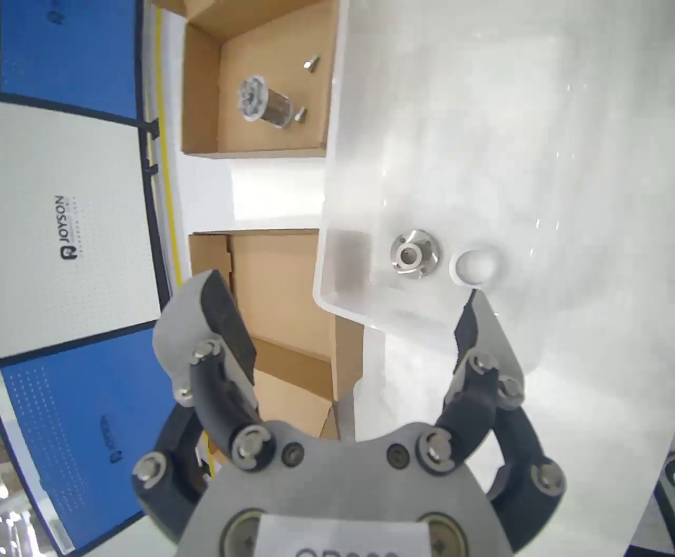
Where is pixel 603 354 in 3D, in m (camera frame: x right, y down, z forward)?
(0.239, 0.067, 0.206)

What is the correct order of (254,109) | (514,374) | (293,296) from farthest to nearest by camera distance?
(293,296), (254,109), (514,374)

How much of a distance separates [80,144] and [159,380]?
1.575 m

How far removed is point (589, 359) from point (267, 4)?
0.565 m

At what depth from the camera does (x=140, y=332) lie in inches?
64.18

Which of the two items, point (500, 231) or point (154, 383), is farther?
point (154, 383)

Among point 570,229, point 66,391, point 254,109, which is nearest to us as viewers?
point 570,229

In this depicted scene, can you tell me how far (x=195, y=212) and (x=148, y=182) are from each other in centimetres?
60.2

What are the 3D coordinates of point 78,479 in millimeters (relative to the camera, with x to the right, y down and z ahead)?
(-1512, 1179, 1315)

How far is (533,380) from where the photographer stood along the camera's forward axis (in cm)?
24.0

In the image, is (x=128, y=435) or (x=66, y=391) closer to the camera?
(x=66, y=391)

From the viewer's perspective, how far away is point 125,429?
153.6cm

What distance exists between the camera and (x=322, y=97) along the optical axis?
0.315 metres

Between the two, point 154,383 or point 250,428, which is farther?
point 154,383

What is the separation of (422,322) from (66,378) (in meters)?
1.967

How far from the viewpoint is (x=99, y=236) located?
4.814 ft

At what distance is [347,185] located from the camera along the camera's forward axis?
0.272 metres

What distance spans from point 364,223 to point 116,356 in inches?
76.15

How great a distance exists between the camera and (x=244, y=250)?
1.476 feet

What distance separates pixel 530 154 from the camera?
21.6 centimetres

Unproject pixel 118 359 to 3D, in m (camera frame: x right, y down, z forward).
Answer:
(-1.366, 0.509, 1.525)

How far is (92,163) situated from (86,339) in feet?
3.464

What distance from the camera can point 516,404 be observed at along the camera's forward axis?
76 mm
